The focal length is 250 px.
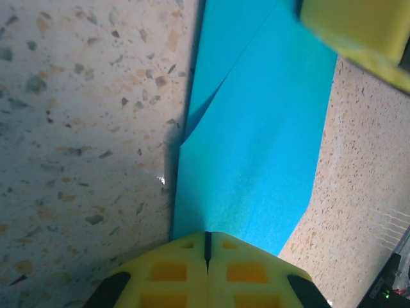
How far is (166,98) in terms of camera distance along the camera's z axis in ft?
0.231

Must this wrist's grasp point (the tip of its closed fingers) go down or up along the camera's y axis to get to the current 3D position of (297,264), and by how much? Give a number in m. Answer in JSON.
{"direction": "down", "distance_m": 0.038}

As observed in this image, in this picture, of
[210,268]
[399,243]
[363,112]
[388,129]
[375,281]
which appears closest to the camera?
[210,268]

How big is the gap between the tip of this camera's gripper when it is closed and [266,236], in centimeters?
4.1

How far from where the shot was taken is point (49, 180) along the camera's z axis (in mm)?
56

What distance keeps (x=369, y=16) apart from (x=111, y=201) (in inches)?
3.68

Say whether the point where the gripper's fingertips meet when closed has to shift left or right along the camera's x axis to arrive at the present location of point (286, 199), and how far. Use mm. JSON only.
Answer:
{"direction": "right", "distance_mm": 40}

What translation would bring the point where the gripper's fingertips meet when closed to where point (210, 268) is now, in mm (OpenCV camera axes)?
(0, -4, -28)

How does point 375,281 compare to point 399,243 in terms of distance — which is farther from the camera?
point 399,243

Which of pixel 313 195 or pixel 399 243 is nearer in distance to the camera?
pixel 313 195

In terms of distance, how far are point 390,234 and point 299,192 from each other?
326mm

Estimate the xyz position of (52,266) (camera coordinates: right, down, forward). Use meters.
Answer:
(-0.038, 0.028, 0.061)

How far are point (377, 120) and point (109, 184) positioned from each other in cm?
21.0

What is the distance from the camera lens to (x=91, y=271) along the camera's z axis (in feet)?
0.225

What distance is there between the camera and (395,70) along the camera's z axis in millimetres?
82

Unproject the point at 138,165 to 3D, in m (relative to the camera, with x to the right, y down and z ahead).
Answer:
(-0.019, 0.003, 0.070)

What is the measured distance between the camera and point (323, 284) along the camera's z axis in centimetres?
20.9

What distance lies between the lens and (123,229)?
0.072 meters

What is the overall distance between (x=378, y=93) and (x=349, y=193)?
0.254 ft

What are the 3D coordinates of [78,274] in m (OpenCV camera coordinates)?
(-0.034, 0.032, 0.066)

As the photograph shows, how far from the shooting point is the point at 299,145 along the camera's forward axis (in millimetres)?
122

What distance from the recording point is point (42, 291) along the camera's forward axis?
0.061 meters

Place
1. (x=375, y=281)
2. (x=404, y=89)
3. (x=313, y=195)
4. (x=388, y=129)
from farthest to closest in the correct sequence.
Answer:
(x=375, y=281) → (x=388, y=129) → (x=313, y=195) → (x=404, y=89)

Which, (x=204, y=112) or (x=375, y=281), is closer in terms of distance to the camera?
(x=204, y=112)

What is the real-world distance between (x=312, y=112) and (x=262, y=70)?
4.5cm

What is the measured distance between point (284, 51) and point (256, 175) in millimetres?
51

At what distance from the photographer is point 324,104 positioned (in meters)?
0.129
